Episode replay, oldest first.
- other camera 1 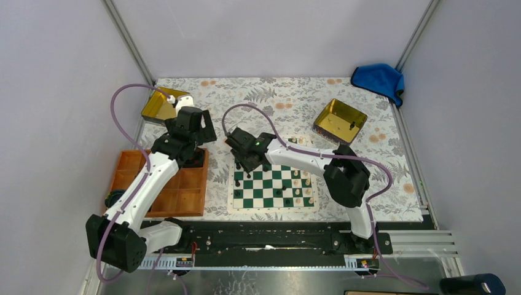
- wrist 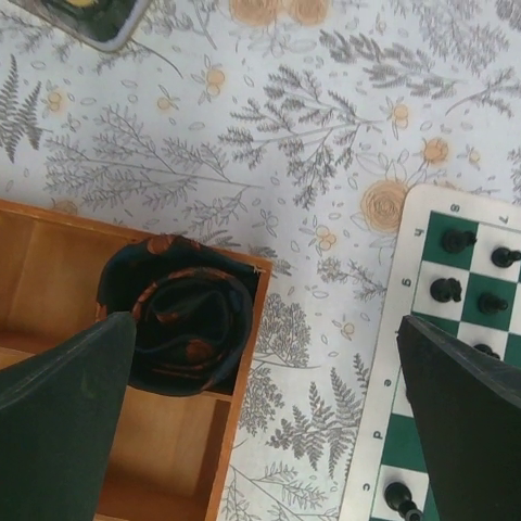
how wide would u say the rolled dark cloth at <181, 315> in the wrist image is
0.085 m.
